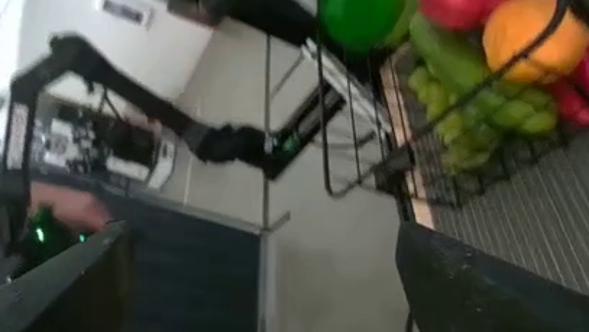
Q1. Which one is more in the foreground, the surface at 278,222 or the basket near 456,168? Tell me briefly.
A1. The nearer one is the basket near 456,168.

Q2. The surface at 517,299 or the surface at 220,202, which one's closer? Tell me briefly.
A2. It looks like the surface at 517,299 is nearer.

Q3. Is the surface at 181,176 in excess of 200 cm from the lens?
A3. yes

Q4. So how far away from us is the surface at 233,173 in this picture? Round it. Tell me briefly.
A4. It's about 357 cm away.

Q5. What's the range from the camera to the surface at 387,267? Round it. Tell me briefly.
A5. 179 cm or so.

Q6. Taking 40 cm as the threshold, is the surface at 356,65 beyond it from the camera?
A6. yes

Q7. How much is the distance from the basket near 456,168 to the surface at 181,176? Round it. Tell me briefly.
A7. I'd say 419 cm.

